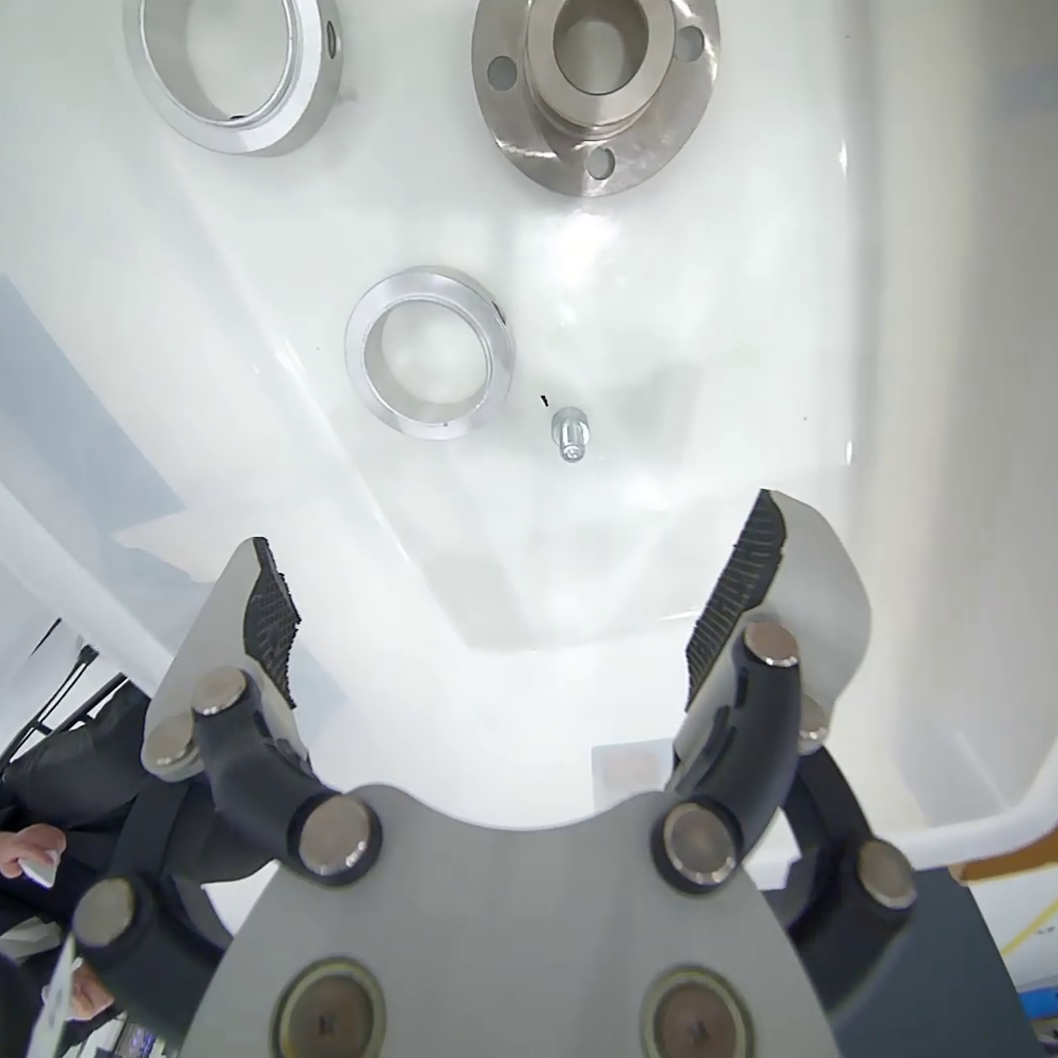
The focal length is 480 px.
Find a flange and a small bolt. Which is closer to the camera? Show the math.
Flange: at (593, 90), depth ≈ 9.9 cm
Small bolt: at (570, 435), depth ≈ 15.9 cm
Comparison: 9.9 < 15.9
Answer: flange
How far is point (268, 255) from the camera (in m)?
0.140
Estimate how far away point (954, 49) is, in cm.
9.7
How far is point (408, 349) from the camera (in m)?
0.152
